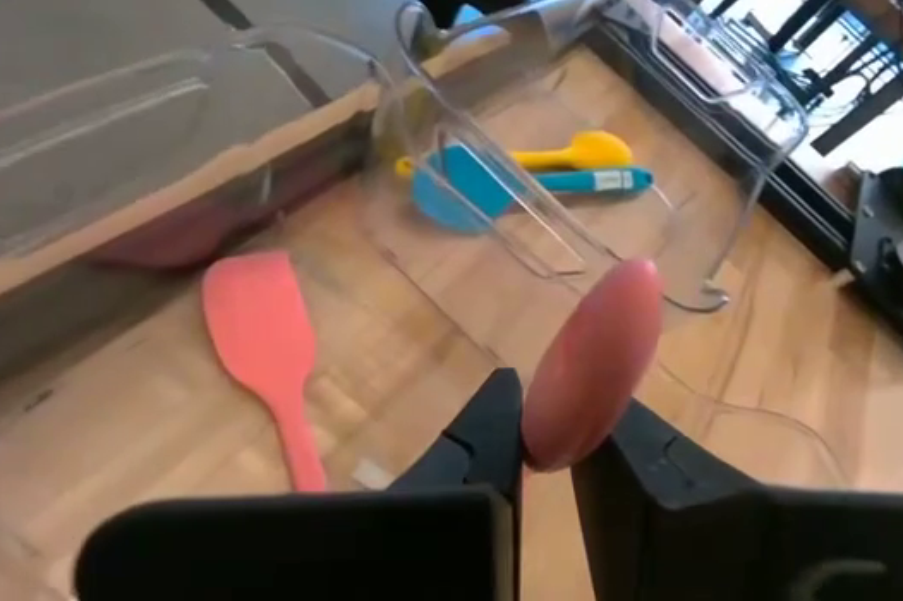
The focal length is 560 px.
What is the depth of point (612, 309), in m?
0.07
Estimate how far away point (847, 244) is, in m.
0.48
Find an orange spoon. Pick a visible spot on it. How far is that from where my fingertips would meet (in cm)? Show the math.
Where the fingertips would meet: pixel (547, 394), depth ≈ 11.0 cm
Orange spoon: pixel (598, 358), depth ≈ 7.2 cm
Forward = object depth - fingertip depth = 7.2 - 11.0 = -3.8 cm
Right of the fingertips ≈ 0.3 cm
Down from the fingertips ≈ -1.1 cm
Straight-line distance = √(forward² + right² + down²) = √((-3.8)² + 0.3² + (-1.1)²) = 4.0 cm
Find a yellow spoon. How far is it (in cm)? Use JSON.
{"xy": [598, 148], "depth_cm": 38.4}
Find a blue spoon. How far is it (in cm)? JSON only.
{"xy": [620, 181], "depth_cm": 38.2}
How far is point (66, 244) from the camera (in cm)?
19.3
